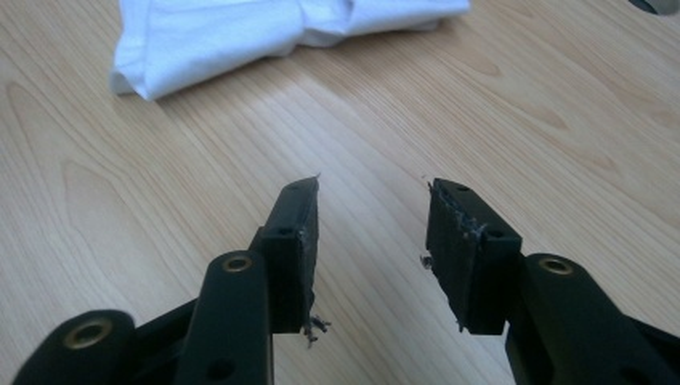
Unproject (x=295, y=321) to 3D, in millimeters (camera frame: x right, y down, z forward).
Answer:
(-10, 29, 79)

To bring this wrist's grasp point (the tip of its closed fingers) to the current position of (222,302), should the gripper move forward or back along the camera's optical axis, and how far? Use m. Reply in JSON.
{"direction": "back", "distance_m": 0.052}

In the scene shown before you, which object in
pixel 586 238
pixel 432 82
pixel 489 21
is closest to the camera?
pixel 586 238

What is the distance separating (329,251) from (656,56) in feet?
0.88

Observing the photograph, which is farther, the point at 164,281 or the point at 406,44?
the point at 406,44

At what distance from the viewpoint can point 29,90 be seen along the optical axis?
0.583ft

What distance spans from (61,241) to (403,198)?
0.16 metres

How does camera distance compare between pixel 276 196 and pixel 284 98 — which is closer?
pixel 276 196

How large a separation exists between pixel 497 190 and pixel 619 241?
0.07 metres

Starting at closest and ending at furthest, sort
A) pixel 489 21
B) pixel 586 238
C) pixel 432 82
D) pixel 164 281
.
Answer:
1. pixel 164 281
2. pixel 586 238
3. pixel 432 82
4. pixel 489 21

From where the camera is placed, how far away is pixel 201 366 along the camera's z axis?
0.158 ft

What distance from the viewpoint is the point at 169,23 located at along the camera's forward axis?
0.20 meters

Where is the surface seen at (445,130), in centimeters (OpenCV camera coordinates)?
(5.9, -3.5, 19.6)

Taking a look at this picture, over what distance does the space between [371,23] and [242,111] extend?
82 millimetres

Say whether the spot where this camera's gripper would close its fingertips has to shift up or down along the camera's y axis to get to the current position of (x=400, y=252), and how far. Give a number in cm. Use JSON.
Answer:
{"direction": "down", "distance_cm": 2.2}

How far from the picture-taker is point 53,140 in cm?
16.8

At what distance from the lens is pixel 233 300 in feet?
0.20

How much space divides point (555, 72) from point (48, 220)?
29.2cm

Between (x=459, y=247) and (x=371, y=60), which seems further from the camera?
(x=371, y=60)

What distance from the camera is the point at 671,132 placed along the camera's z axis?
8.43 inches

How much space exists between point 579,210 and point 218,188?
0.615 feet

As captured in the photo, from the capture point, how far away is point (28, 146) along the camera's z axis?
0.17 m

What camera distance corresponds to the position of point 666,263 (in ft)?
0.58

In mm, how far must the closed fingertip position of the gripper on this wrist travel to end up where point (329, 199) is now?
61

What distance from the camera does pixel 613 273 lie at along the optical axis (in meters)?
0.17

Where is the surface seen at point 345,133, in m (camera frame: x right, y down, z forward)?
(0.003, -0.031, 0.188)

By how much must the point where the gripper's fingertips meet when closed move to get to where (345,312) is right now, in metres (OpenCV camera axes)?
(-0.006, 0.046, 0.039)
